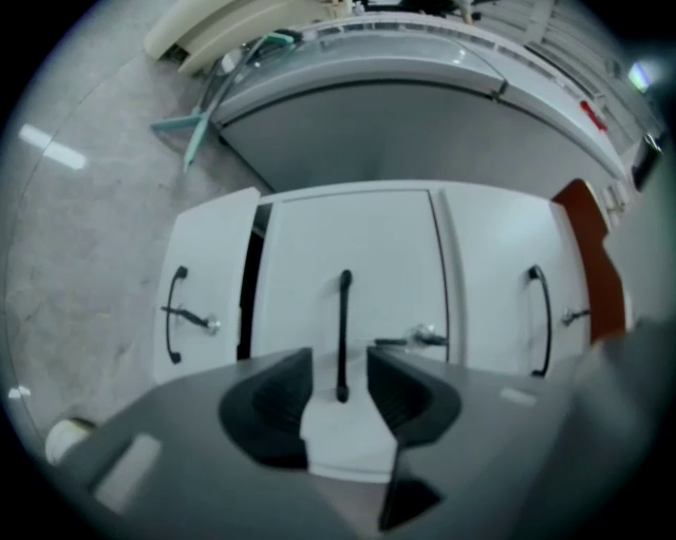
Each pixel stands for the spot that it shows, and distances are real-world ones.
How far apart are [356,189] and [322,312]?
137 millimetres

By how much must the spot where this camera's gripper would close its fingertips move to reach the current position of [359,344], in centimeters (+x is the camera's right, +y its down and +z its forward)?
(1.0, 1.1, 1.8)

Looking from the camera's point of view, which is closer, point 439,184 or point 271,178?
point 439,184

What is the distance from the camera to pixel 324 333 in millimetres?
137

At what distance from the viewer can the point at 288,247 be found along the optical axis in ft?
0.551

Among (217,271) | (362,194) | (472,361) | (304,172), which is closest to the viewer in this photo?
(472,361)

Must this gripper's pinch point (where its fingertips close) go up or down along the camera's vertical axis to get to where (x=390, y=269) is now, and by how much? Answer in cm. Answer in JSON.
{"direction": "up", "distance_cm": 5.4}

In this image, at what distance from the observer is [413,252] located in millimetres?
139

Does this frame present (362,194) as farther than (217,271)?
Yes

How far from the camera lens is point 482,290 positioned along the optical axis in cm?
10.9

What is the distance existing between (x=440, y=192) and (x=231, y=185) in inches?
19.95

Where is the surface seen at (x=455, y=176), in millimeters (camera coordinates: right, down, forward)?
(388, -309, 414)

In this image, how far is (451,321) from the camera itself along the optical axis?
0.114 metres

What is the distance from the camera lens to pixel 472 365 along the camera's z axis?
9.4 centimetres

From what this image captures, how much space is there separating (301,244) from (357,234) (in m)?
0.059

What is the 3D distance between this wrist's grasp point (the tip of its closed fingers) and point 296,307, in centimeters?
6.4

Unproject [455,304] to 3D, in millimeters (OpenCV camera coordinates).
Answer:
(99, 29, 116)

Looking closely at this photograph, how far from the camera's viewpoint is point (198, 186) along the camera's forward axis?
0.281 metres

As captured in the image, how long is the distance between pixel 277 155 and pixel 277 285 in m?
0.429

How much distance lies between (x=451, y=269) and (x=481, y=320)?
1.98 inches

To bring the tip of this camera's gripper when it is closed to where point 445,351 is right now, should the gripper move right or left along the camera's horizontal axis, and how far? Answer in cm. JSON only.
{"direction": "right", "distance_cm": 8.1}

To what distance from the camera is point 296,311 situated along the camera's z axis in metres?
0.147

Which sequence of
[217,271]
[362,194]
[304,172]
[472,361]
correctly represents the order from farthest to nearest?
[304,172] → [362,194] → [217,271] → [472,361]

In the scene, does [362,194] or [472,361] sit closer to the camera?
[472,361]

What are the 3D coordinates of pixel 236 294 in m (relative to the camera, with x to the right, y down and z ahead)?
(-0.091, 0.022, 0.127)

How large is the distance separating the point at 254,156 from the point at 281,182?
144 mm

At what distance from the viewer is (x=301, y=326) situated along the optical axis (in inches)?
5.61
